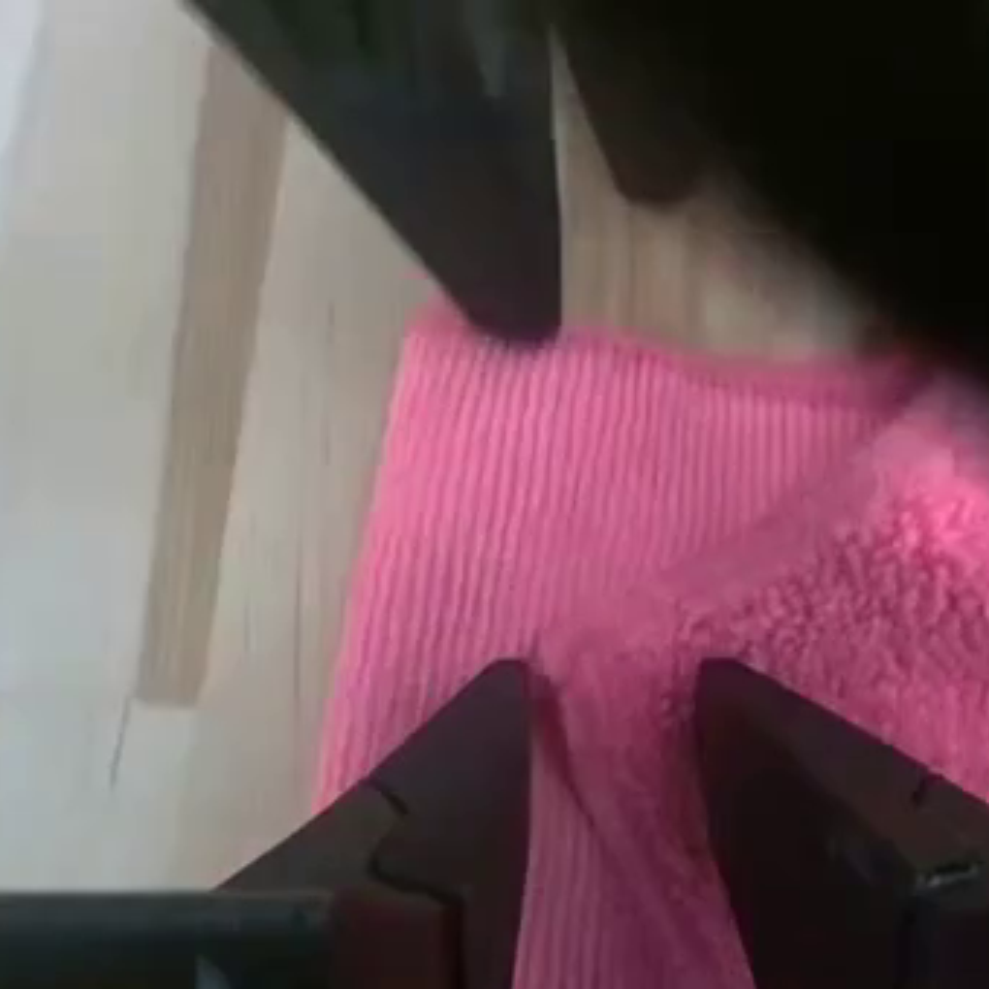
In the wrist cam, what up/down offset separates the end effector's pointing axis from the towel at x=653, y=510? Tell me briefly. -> Should be 1.4 centimetres up.
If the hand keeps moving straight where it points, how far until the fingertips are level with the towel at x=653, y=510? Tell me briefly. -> Around 2.1 centimetres forward.
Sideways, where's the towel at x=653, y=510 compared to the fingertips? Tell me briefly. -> Approximately 0.6 centimetres to the right.
